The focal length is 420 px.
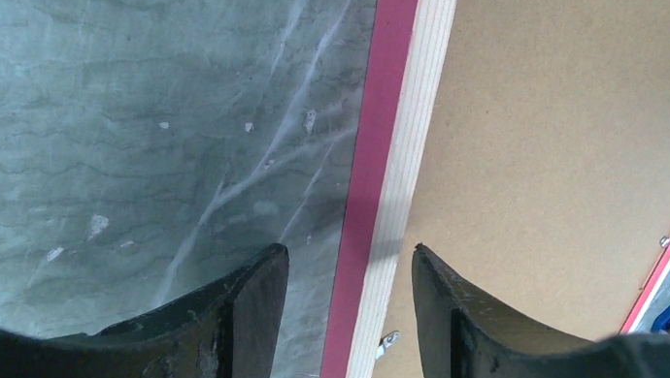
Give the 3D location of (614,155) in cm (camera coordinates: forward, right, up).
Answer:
(22.5, 15.7, 1.9)

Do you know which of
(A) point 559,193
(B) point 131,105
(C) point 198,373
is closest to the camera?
(C) point 198,373

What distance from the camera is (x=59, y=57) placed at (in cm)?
9.9

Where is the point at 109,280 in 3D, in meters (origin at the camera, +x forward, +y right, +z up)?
(0.127, -0.067, -0.027)

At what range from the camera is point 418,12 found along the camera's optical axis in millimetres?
122

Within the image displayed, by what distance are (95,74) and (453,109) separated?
11.1 centimetres

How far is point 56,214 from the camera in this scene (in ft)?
0.370

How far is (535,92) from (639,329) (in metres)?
0.445

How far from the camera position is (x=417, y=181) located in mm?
158

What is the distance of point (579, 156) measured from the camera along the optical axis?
0.207m

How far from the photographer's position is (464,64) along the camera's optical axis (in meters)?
0.144

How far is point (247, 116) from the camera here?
12.6 cm

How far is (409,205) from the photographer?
0.503ft

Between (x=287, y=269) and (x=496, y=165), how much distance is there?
0.099 metres

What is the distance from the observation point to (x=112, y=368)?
50mm

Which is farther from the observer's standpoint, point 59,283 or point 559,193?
point 559,193

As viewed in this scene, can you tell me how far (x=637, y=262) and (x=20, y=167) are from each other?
15.38 inches

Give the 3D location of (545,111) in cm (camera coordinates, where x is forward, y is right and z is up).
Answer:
(17.8, 9.2, 3.4)

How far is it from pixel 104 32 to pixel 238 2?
0.032 metres

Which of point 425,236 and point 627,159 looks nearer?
point 425,236

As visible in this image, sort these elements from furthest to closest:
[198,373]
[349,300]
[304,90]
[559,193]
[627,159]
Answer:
[627,159] > [559,193] > [349,300] > [304,90] > [198,373]

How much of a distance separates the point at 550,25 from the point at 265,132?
11.5 cm

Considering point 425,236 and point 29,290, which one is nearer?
point 29,290
